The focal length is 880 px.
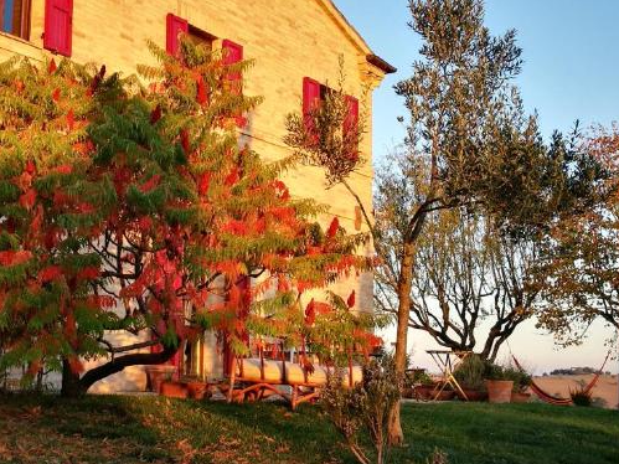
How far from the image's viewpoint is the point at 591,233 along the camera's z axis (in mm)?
22187

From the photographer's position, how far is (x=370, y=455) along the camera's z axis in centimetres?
815

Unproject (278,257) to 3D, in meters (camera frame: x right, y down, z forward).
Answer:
(-0.30, 0.23, 8.16)

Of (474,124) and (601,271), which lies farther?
(601,271)

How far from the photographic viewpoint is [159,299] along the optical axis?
8.13 meters

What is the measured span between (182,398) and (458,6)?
6090 mm

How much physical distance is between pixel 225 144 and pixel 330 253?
57.5 inches

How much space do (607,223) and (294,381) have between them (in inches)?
479

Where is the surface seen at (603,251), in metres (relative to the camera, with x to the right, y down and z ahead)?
(6.99, 0.45, 22.20)

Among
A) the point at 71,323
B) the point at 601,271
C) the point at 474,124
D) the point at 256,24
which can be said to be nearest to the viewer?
the point at 71,323

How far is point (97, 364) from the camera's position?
12673 mm

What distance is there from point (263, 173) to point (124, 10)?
736 cm

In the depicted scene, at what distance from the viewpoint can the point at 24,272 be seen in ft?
23.7

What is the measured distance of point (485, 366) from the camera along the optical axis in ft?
66.3

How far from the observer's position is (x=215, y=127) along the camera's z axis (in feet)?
28.7

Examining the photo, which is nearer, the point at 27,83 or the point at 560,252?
the point at 27,83

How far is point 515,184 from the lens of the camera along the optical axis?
11.2 meters

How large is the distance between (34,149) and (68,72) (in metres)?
1.44

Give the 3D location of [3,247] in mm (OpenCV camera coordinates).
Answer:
(-2672, 137, 7400)

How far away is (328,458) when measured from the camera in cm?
795

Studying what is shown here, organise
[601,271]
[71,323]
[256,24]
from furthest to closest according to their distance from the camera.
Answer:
[601,271]
[256,24]
[71,323]

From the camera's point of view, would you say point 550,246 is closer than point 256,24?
No

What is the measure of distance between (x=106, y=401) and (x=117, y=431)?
1815 millimetres
